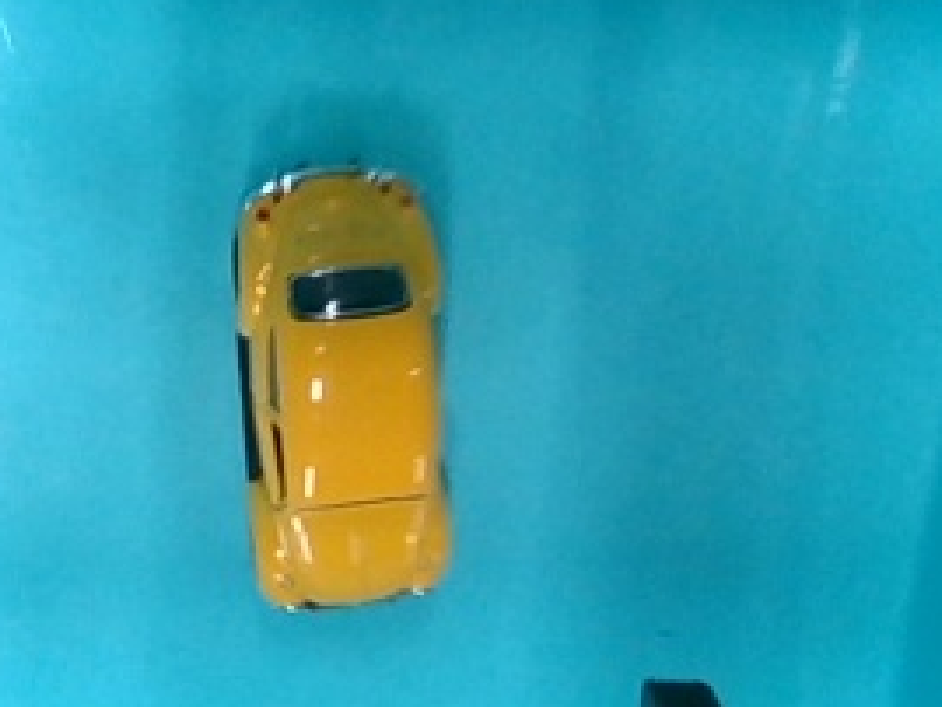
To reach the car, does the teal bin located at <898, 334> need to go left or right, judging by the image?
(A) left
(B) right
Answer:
A
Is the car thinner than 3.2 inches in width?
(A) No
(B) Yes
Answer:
B
